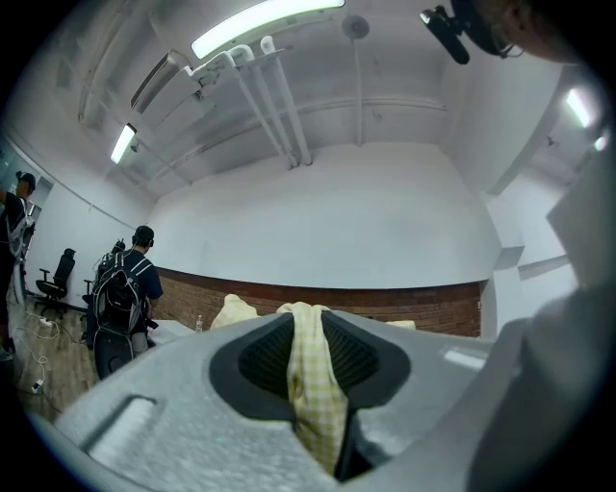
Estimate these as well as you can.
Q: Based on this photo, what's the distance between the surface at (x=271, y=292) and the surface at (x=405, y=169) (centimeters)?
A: I'd say 187.1cm.
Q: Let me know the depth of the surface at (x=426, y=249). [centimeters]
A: 98.5cm or so.
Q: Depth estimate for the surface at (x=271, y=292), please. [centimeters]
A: 129.9cm or so.
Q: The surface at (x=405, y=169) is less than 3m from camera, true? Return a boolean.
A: true
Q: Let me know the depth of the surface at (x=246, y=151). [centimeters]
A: Estimated at 176.8cm.
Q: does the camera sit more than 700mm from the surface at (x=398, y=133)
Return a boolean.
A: true
